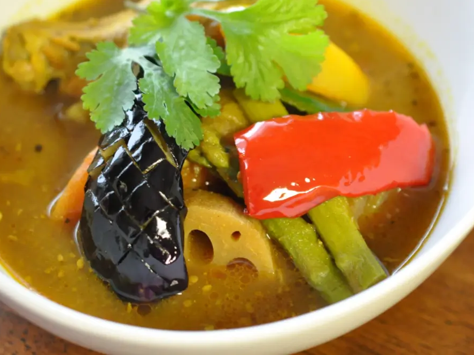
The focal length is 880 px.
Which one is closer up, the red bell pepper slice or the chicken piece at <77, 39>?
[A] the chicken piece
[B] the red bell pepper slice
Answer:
[B] the red bell pepper slice
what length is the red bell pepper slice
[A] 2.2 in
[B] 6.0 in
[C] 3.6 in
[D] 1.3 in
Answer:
[A] 2.2 in
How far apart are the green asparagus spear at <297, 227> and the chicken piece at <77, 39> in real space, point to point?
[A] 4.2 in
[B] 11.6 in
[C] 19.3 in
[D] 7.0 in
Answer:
[A] 4.2 in
